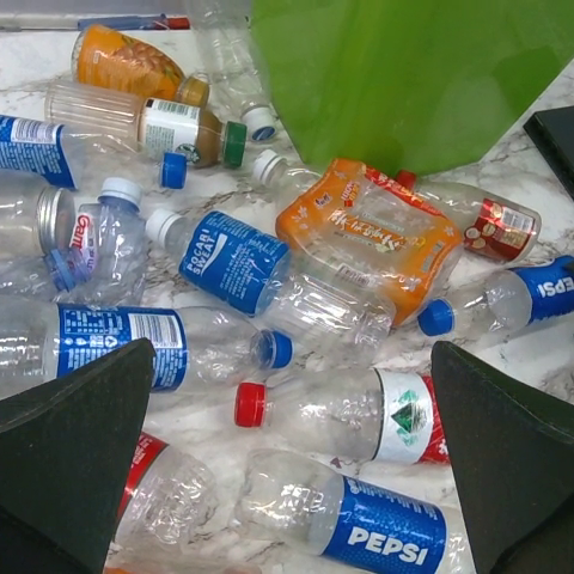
Question: Is the blue-labelled bottle at 514,298 less or more of a hazard to an arm working on the right side of the view than to one on the left?
Answer: more

Question: Would pushing the blue-labelled bottle at 514,298 toward the gripper mean moving it leftward in the camera's view?
Answer: yes

